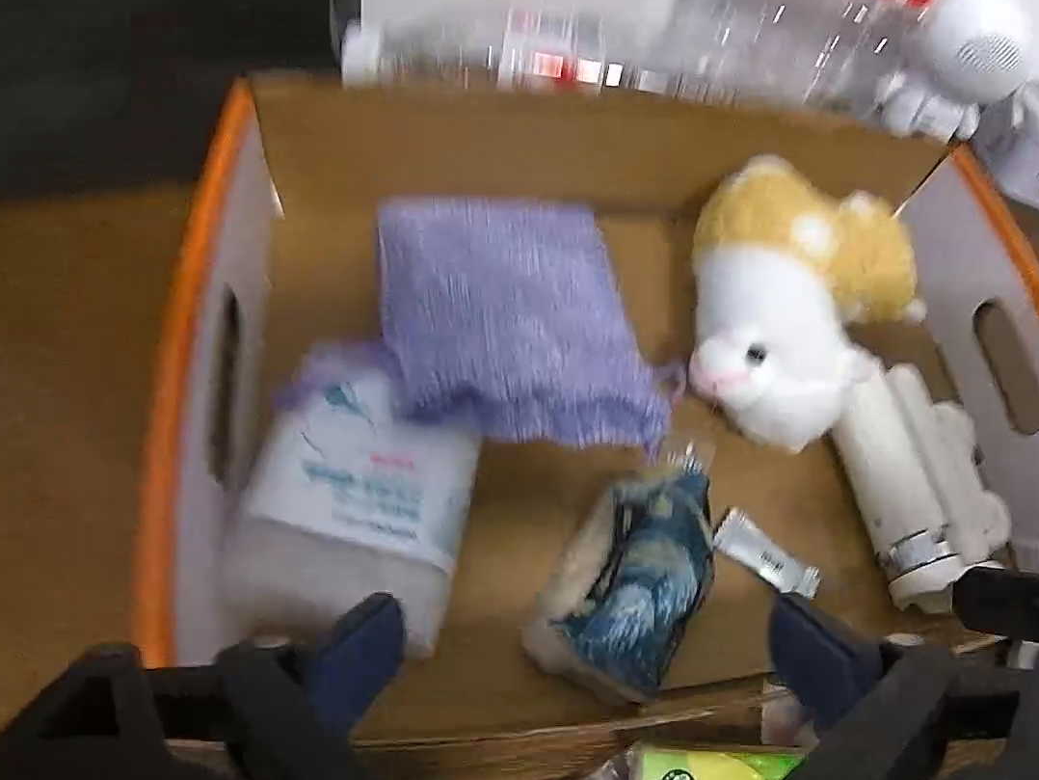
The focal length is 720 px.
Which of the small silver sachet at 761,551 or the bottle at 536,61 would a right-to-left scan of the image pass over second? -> the bottle
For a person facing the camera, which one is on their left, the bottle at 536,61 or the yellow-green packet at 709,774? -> the yellow-green packet
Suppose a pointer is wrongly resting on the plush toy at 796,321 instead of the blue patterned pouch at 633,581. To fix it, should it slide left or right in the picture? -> left
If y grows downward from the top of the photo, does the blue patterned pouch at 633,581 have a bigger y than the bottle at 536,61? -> yes
